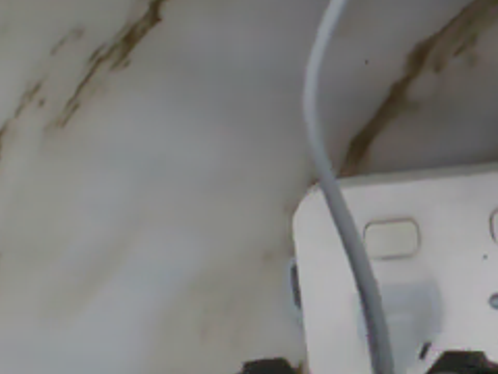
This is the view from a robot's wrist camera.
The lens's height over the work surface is 13.3 inches.
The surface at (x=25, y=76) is 0.0 inches above the work surface.
